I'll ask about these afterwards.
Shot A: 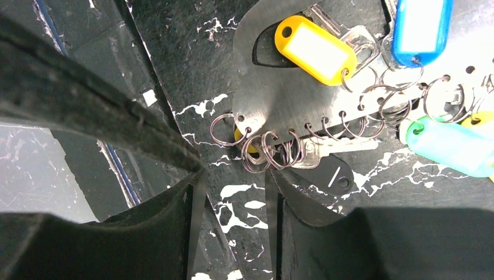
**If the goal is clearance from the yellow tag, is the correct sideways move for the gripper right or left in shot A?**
left

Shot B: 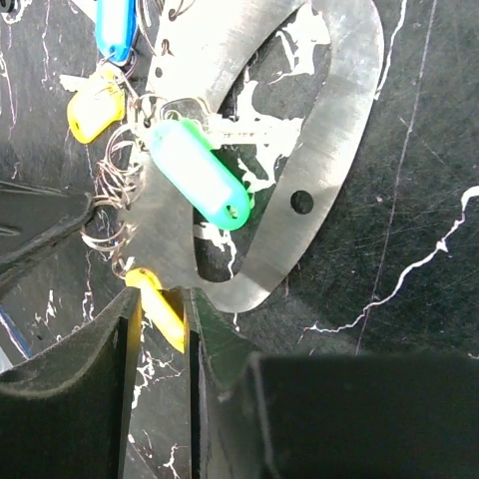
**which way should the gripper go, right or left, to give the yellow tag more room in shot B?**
right

